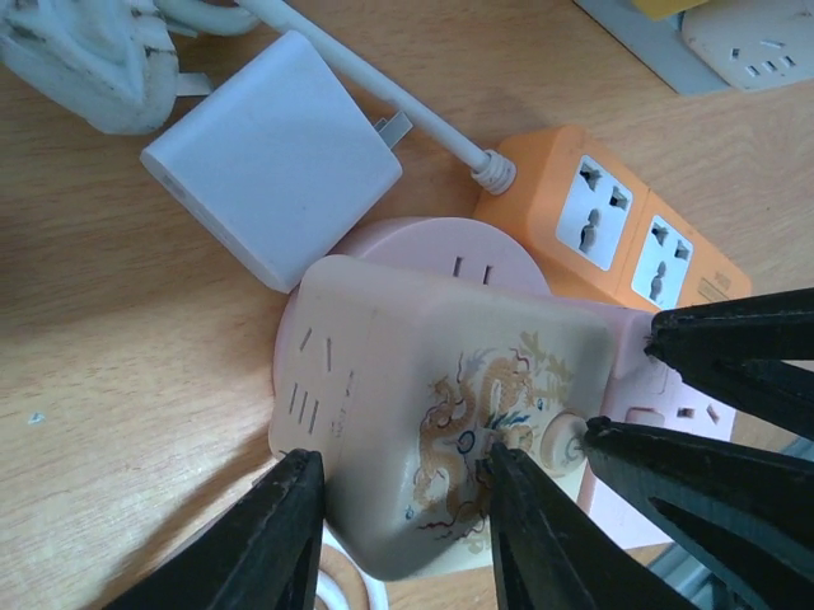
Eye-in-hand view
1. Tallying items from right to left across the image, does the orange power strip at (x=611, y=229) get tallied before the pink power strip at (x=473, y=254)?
yes
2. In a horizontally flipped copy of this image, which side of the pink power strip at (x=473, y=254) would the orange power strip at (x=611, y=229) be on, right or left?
left
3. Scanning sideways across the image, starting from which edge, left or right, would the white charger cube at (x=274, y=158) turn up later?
right
